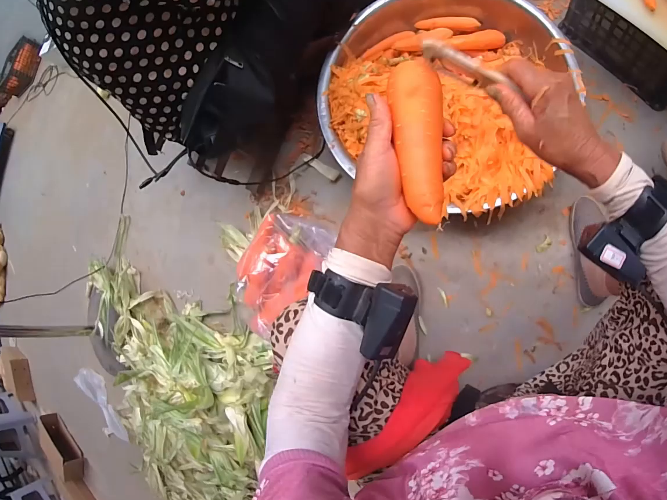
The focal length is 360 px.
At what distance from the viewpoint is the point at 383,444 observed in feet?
1.216

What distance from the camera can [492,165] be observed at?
1.889ft

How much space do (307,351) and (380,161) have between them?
18.3 centimetres

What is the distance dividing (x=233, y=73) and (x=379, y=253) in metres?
0.450

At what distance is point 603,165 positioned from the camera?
22.6cm

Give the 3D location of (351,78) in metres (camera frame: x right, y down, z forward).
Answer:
(0.027, -0.346, 0.667)

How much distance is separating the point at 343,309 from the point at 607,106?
2.661 ft

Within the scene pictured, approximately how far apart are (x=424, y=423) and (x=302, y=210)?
59.4cm

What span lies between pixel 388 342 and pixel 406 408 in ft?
0.485

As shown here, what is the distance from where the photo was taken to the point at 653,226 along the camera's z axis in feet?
0.688

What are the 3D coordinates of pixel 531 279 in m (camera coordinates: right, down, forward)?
(0.413, 0.074, 0.674)

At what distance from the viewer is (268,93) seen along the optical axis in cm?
61.1

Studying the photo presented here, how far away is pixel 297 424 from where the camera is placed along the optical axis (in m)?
0.297

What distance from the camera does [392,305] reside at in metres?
0.287

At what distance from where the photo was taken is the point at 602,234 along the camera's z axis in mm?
238

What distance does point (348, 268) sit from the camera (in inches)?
12.42

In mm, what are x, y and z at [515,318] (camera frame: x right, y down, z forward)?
(382, 157, 687)
